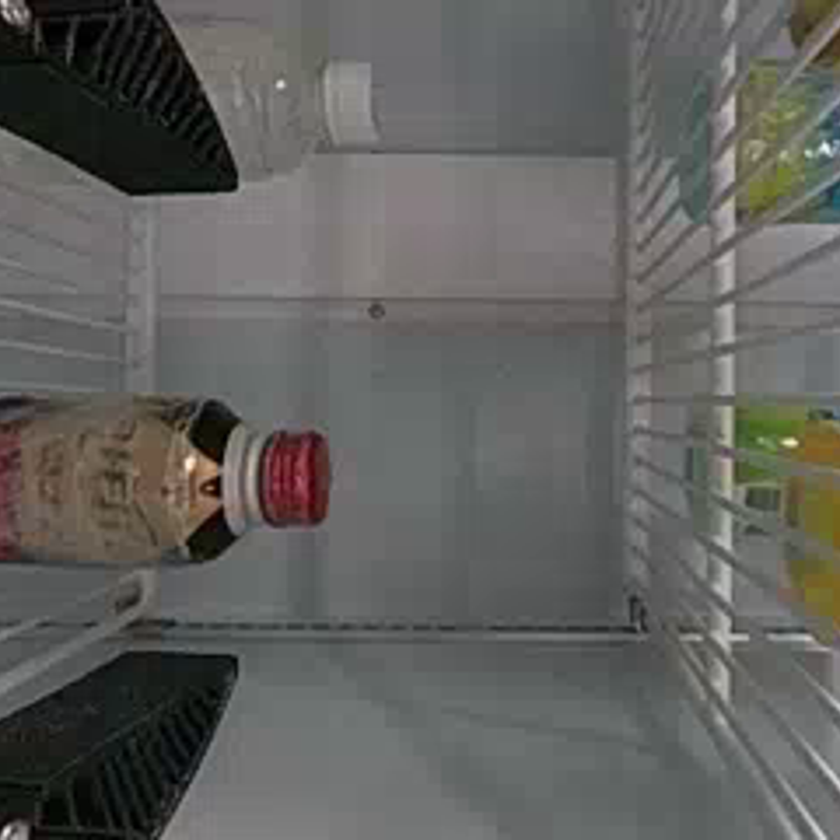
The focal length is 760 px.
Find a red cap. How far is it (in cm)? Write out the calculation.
Position in the image: (295, 449)
Endpoints: (295, 435), (295, 523)
Size in the image = 523 - 435 = 88 px
Actual size ≈ 3.3 cm
Distance from the camera = focal length × actual size / size in the image = 760 × 3.3 / 88 = 28.5 cm
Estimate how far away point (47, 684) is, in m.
0.337
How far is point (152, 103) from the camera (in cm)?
15.0
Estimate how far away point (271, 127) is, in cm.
28.4
